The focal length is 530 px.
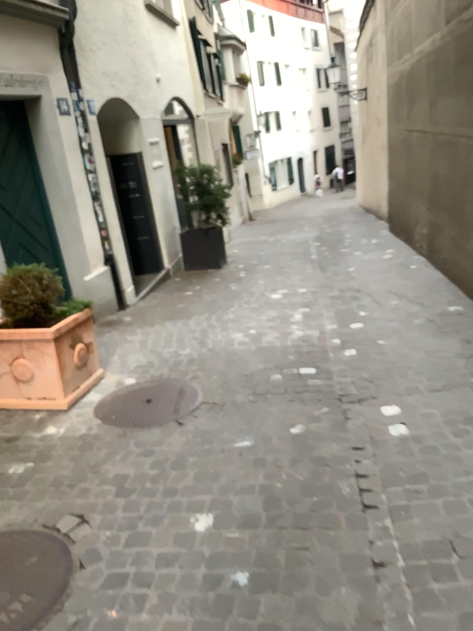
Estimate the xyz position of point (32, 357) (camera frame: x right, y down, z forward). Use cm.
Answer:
(-134, 29, 347)

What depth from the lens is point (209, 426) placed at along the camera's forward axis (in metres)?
3.07

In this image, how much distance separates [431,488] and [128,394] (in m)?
2.08

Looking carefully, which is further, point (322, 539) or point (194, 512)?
point (194, 512)

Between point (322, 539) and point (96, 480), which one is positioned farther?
point (96, 480)

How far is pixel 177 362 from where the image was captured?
13.7ft

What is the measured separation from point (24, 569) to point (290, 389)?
1878 mm

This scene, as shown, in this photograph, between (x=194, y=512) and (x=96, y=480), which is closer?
(x=194, y=512)

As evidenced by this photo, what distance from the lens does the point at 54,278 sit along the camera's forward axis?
372cm

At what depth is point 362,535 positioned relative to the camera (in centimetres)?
207

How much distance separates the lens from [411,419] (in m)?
2.85

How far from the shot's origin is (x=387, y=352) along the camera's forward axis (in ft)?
12.6

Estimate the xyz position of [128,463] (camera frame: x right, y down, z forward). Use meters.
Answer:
(-0.57, 0.78, 2.75)

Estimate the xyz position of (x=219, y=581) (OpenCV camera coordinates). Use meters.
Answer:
(-0.07, 0.96, 1.90)

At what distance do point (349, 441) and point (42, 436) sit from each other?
1.80m

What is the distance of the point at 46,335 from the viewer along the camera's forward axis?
3408mm

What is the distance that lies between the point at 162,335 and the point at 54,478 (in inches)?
89.1

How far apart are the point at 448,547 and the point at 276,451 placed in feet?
3.19

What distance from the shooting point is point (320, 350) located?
4.10 m

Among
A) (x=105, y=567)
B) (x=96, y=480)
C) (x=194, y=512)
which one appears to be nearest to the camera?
(x=105, y=567)

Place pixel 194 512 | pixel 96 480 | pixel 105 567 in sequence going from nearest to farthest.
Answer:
pixel 105 567
pixel 194 512
pixel 96 480

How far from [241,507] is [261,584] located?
44 cm

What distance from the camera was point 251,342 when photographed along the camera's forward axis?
175 inches
